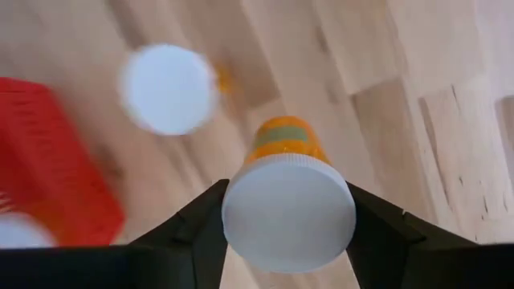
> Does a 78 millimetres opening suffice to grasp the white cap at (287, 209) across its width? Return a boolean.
true
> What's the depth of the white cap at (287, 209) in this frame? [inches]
around 3 inches
